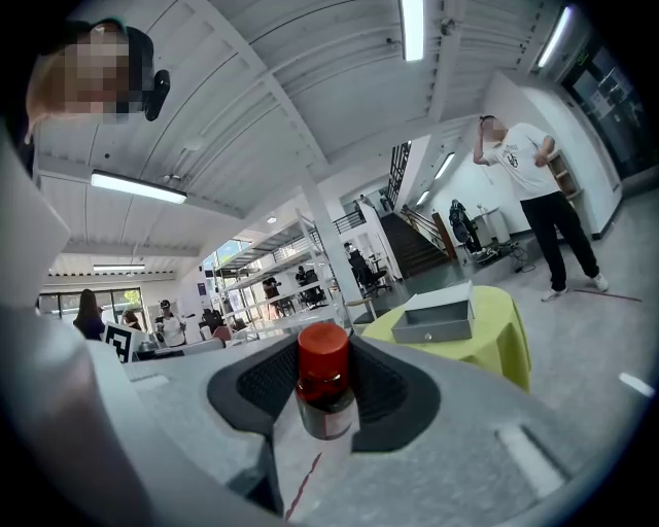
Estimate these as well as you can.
<question>Which lies at the greater depth: the surface at (x=385, y=318) or the surface at (x=450, y=249)?</question>
<answer>the surface at (x=450, y=249)</answer>
<question>Check if the surface at (x=415, y=147) is closer to camera than the surface at (x=273, y=141).</question>
<answer>no</answer>
<question>I'd like to know which is nearer the camera: the surface at (x=324, y=146) or the surface at (x=204, y=151).</question>
<answer>the surface at (x=204, y=151)</answer>
<question>How far into the scene is the surface at (x=236, y=195), counting from the camera, in m?</question>
<answer>2.32m</answer>
<question>Kindly provide the distance between the surface at (x=385, y=318) and the surface at (x=236, y=195). (in m)</question>
<answer>2.81m</answer>
<question>Quick check: how far is the surface at (x=450, y=249) from the surface at (x=273, y=141), in m?</question>
<answer>4.24m</answer>
<question>How far is it from the surface at (x=415, y=147) over to the surface at (x=204, y=151), in m?</question>
<answer>3.70m</answer>
